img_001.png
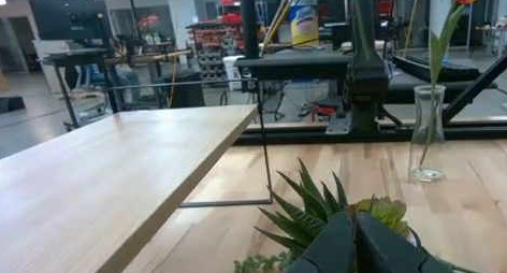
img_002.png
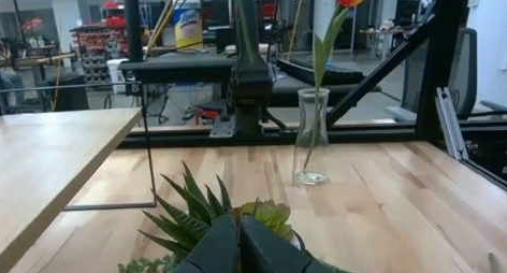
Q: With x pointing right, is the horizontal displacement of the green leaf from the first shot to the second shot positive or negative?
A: negative
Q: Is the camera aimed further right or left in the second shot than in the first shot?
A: right
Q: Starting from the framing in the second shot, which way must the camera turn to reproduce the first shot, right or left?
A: left
